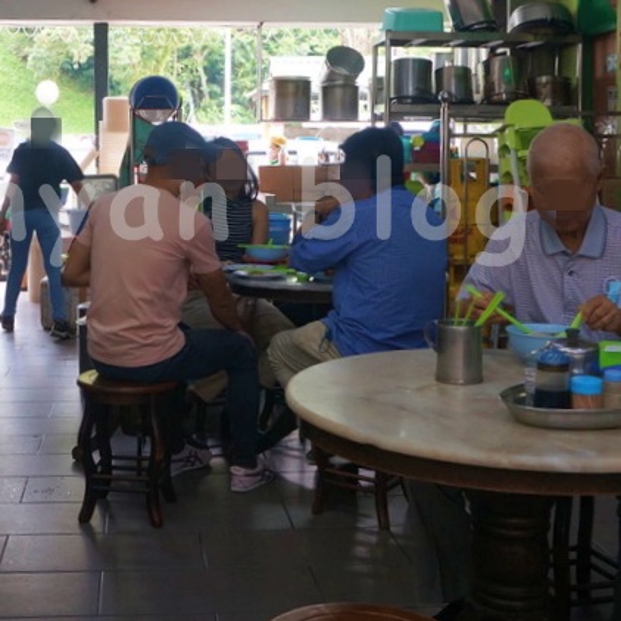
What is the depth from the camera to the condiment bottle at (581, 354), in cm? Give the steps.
Edge pixels: (569, 327), (594, 375)
Physical span across the view ~ 11.4 cm
Apparent span = sqrt((594 - 569)**2 + (375 - 327)**2) = 54 px
Focal length ~ 1040 px
Distance = focal length * physical span / apparent span = 1040 * 11.4 / 54 = 219.6 cm
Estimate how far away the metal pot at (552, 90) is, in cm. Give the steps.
Edge pixels: (529, 89), (574, 89)
Physical span across the view ~ 32.5 cm
Apparent span = 574 - 529 = 45 px
Distance = focal length * physical span / apparent span = 1040 * 32.5 / 45 = 751.1 cm
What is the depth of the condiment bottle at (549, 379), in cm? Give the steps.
Edge pixels: (553, 342), (551, 408)
Physical span across the view ~ 13.7 cm
Apparent span = sqrt((553 - 551)**2 + (408 - 342)**2) = 66 px
Distance = focal length * physical span / apparent span = 1040 * 13.7 / 66 = 215.9 cm
